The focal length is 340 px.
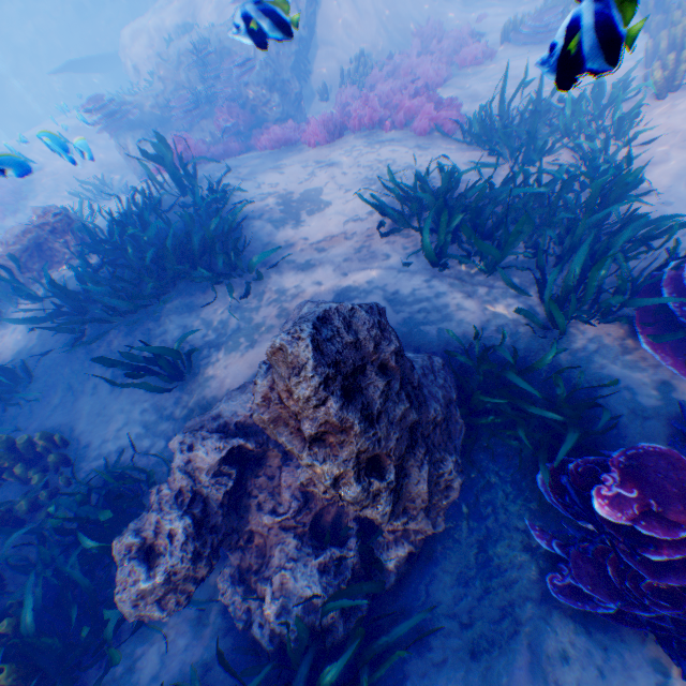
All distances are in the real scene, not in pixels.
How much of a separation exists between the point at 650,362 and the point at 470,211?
316 centimetres

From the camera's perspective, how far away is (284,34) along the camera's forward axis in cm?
304

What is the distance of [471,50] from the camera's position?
11320mm

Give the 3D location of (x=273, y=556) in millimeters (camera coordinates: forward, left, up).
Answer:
(3594, 724, -2240)

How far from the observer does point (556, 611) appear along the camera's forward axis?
10.5ft

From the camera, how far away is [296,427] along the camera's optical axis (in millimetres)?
2658

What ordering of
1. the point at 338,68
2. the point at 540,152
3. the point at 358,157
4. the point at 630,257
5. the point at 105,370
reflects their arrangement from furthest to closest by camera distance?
the point at 338,68 > the point at 358,157 > the point at 540,152 > the point at 105,370 > the point at 630,257

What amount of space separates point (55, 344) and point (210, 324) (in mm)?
3161

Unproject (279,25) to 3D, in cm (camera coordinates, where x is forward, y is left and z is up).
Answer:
(303, 56, 281)

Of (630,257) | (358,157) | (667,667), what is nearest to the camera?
(667,667)

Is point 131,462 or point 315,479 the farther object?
point 131,462

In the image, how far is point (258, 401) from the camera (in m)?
2.77

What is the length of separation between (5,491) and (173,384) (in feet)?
9.01

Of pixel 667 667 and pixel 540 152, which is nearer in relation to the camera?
pixel 667 667

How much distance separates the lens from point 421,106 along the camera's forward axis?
8844 millimetres

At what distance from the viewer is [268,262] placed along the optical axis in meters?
6.46

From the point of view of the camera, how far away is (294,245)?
6.62 m

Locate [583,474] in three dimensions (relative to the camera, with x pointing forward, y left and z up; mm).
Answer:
(3115, -2186, -1193)

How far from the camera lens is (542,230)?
16.2 ft

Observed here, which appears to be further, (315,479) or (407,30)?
(407,30)

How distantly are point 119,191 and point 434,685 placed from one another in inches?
674

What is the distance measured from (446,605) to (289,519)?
1782 mm

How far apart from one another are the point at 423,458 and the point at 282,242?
510 centimetres
